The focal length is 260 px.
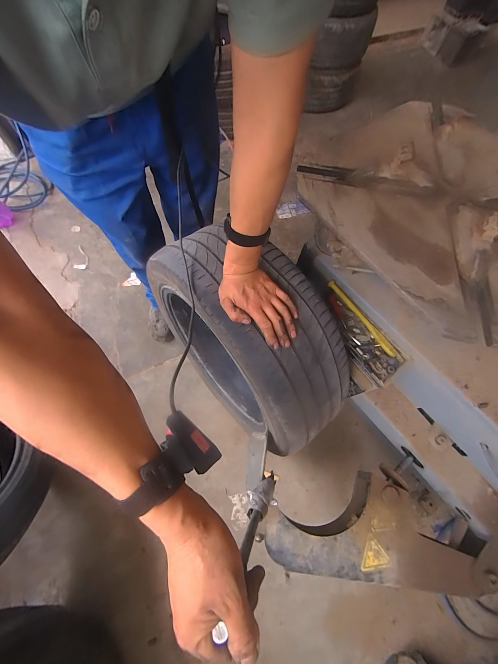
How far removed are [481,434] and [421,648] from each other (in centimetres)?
73.6

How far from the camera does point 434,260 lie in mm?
461

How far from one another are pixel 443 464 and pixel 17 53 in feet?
3.12

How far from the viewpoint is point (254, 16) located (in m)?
0.20

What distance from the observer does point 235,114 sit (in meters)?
0.28

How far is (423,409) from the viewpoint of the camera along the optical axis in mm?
672

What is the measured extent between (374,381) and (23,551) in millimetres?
1113

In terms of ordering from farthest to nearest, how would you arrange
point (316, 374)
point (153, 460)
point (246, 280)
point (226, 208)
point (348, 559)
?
point (226, 208), point (348, 559), point (316, 374), point (246, 280), point (153, 460)

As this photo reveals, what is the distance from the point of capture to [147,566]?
779 millimetres

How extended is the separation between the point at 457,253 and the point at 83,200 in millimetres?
768

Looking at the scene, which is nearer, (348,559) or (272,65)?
(272,65)

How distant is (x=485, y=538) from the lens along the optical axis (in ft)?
2.00

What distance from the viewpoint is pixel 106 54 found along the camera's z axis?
0.628ft

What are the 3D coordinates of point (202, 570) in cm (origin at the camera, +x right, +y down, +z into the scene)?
(-3.9, 19.7, 21.3)

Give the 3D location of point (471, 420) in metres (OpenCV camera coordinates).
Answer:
(0.482, 0.191, 0.557)

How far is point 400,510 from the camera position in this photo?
59.3 centimetres

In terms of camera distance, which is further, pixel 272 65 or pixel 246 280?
pixel 246 280

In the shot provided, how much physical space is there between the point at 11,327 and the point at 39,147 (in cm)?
49.4

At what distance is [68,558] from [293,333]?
0.96m

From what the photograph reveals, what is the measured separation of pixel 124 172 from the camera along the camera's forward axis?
1.800ft

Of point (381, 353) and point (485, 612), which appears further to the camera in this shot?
point (485, 612)

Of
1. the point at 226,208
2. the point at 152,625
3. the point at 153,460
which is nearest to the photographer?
the point at 153,460

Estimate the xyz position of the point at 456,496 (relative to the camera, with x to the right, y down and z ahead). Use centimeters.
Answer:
(50.3, 39.9, 62.2)
